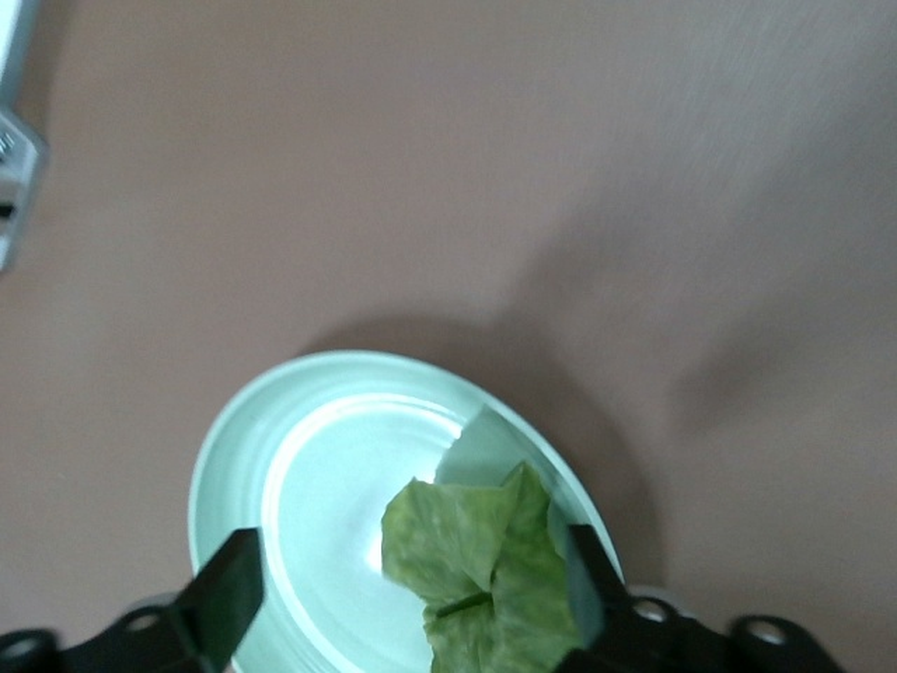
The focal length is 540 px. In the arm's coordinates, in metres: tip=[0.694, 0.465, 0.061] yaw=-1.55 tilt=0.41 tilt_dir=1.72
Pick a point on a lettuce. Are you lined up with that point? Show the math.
Lettuce: pixel (484, 575)
Spot straight below the gripper: (436, 514)
Offset right in the picture ≈ 0.020 m
Offset up in the picture ≈ -0.013 m
Picture right, in the arm's axes = (cos(yaw), sin(yaw)) = (cos(-1.55), sin(-1.55)) = (0.021, -1.000)
Picture up, in the arm's axes = (-sin(yaw), cos(yaw)) = (1.000, 0.021)
Move = offset right × picture right + offset up × picture up = 0.020 × (0.021, -1.000) + (-0.013) × (1.000, 0.021) = (-0.013, -0.020) m
New position = tip + move = (0.694, 0.465) + (-0.013, -0.020) = (0.681, 0.445) m
Length of the move = √((-0.013)² + (-0.020)²) = 0.024 m
Lined up (within 0.02 m)? 0.024 ≥ 0.02, so no
